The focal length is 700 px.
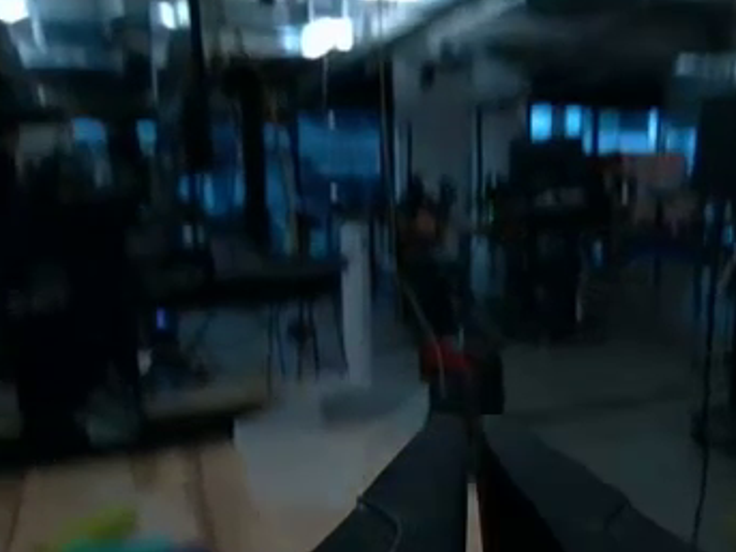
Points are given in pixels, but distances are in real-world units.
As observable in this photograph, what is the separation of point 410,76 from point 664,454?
10.391 feet

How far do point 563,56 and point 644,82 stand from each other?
58.1 centimetres

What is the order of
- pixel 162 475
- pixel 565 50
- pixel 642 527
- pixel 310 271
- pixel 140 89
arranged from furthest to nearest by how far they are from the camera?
pixel 565 50 > pixel 140 89 > pixel 310 271 > pixel 162 475 > pixel 642 527

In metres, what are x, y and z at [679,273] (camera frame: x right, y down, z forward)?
(2.163, -0.012, 4.717)

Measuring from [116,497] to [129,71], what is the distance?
377.5 centimetres

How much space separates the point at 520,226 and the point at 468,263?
1.460 feet

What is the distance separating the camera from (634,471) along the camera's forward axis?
2.650m

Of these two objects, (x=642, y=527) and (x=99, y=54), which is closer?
(x=642, y=527)

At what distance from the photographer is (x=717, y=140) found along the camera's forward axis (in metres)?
3.112

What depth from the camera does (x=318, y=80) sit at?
15.925 ft

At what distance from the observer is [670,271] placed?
473.4 cm

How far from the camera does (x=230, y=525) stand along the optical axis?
557 millimetres

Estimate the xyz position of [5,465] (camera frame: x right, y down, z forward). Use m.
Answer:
(-0.361, 0.189, 0.694)

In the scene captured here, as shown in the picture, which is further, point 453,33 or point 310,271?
point 453,33

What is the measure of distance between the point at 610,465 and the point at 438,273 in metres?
2.457

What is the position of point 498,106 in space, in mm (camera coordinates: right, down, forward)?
(922, -1174, 4900)

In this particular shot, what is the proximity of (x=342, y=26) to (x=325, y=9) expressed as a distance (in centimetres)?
15.8

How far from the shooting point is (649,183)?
475.8cm

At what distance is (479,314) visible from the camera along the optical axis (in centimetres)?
498.6

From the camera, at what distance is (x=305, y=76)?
485.7 cm

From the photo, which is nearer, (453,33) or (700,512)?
(700,512)

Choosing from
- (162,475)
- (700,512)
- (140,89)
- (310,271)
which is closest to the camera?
(162,475)

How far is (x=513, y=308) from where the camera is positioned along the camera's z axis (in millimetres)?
4945
